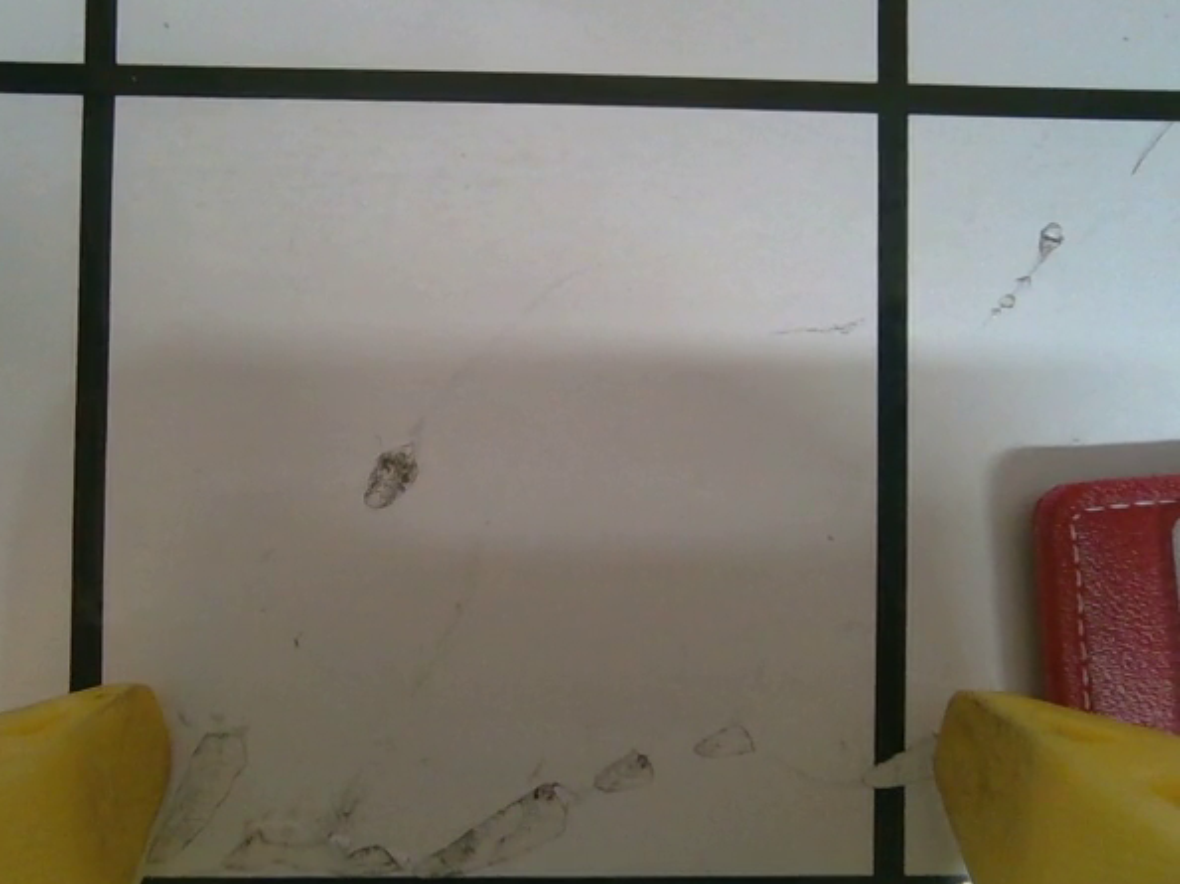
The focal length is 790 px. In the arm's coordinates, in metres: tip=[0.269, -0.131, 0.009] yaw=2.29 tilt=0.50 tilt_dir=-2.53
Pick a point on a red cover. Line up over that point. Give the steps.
Red cover: pixel (1107, 561)
Going straight down, the gripper lands at: (550, 719)
Gap right in the image ≈ 0.067 m
Gap up in the image ≈ 0.019 m
Image right, in the arm's axes = (cos(yaw), sin(yaw)) = (cos(2.29), sin(2.29)) = (-0.659, 0.752)
Image up, in the arm's axes = (-sin(yaw), cos(yaw)) = (-0.752, -0.659)
Move = gap right * image right + gap up * image up = 0.067 * (-0.659, 0.752) + 0.019 * (-0.752, -0.659) = (-0.058, 0.038) m
Goal = tip + move = (0.269, -0.131) + (-0.058, 0.038) = (0.211, -0.093) m
Length of the move = sqrt((-0.058)^2 + 0.038^2) = 0.069 m
Lined up to begin with (within 0.02 m)? 0.069 >= 0.02, so no
